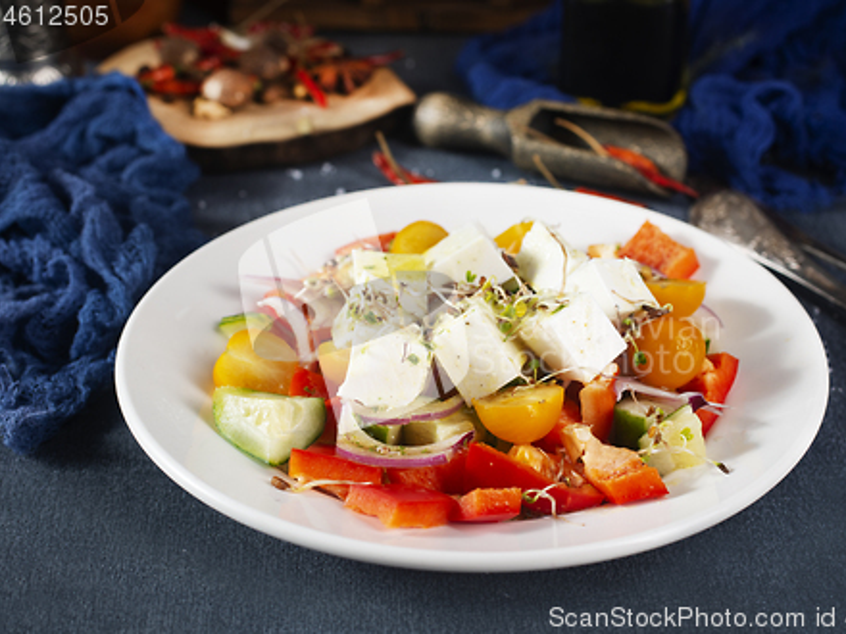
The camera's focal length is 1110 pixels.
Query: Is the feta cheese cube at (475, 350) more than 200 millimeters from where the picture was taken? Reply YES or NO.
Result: YES
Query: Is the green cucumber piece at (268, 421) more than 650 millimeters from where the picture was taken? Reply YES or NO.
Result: NO
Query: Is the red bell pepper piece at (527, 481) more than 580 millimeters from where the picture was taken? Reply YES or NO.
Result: NO
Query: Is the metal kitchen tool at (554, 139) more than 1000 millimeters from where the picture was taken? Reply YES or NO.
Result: NO
